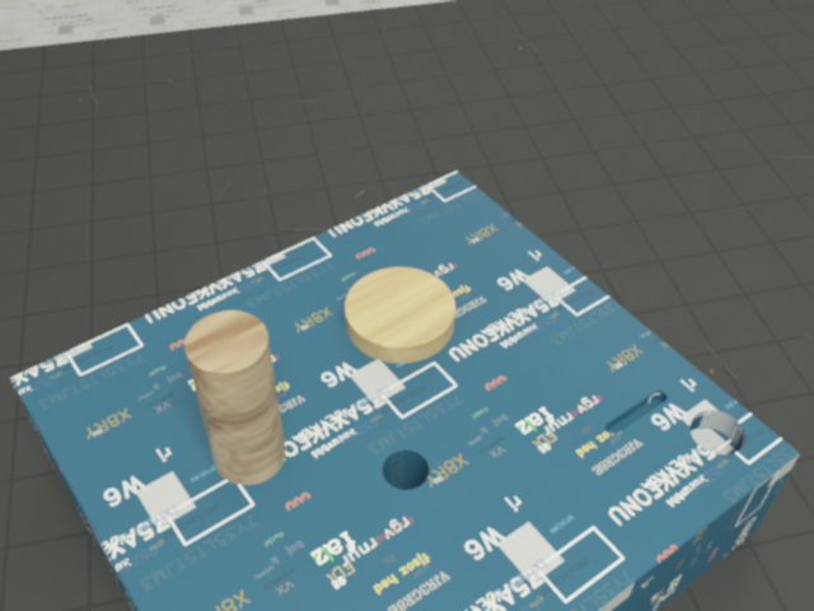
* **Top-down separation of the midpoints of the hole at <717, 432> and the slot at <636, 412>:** 0.022 m
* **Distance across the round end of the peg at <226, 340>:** 0.019 m
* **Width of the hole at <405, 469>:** 0.012 m
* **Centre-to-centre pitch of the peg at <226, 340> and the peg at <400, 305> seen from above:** 0.062 m
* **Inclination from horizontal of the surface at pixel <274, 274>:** 0 deg
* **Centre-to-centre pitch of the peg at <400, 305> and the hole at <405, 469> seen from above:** 0.053 m
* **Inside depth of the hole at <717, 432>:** 0.008 m
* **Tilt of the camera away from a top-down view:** 43 deg
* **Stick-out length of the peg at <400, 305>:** 0.007 m
